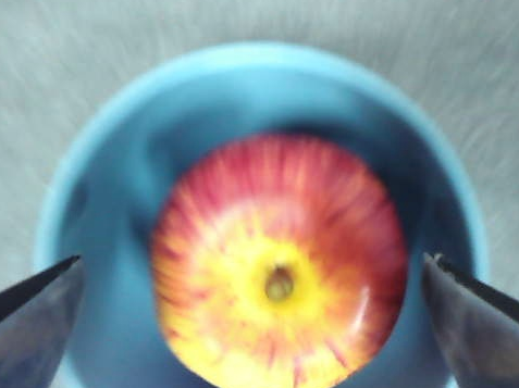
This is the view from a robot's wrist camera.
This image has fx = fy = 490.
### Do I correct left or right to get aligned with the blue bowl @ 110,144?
Pretty sure it's left.

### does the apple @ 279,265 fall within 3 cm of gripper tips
Yes

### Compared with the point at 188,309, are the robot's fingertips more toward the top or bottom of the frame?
The robot's fingertips are nearer the top of the frame than the point at 188,309.

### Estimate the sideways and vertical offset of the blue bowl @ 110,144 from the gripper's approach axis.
It's 4.3 cm to the left and 2.9 cm up in the gripper's frame.

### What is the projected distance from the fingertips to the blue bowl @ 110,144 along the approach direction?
It's 2.0 cm.

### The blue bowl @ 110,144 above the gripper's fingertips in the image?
Yes.

